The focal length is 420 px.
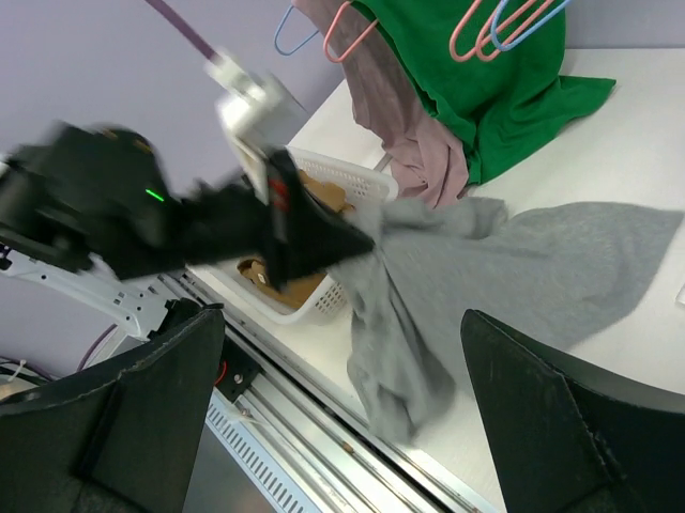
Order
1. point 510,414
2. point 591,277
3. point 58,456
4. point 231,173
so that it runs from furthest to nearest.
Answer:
1. point 231,173
2. point 591,277
3. point 510,414
4. point 58,456

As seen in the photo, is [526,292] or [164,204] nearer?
[164,204]

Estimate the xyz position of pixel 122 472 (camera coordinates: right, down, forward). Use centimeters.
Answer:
(-4.4, 4.2, 8.1)

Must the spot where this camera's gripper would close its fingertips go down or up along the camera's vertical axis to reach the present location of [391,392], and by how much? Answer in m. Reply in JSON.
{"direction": "down", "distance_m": 0.129}

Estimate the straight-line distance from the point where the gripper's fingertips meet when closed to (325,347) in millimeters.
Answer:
486

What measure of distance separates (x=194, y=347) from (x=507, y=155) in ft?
2.10

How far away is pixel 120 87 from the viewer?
743 mm

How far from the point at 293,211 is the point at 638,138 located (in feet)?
1.78

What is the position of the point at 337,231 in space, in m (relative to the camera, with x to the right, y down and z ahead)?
(-0.008, -0.024, 0.343)

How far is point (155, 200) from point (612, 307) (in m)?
0.48

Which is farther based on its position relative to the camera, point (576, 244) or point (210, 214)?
point (576, 244)

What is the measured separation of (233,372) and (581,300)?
50.3cm

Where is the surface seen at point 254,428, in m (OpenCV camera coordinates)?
(-0.133, 0.241, 0.601)

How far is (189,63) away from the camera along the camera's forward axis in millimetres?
810

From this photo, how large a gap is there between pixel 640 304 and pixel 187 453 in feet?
1.68

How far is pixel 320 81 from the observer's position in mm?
1035

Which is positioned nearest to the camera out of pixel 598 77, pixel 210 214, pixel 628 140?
pixel 210 214

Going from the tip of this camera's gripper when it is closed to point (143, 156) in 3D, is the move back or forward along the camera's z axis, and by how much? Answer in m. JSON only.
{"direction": "forward", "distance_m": 0.085}

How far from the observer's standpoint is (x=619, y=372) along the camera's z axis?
1.438ft

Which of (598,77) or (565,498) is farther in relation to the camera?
(598,77)

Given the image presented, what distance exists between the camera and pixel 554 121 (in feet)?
2.09

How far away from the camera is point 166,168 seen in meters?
0.85

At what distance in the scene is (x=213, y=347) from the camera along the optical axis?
13.7 cm

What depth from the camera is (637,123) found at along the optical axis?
590 millimetres

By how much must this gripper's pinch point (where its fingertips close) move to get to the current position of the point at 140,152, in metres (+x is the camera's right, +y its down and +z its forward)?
(-0.114, -0.081, 0.085)

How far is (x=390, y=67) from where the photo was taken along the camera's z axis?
0.62 metres

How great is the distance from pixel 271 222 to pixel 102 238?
104 mm
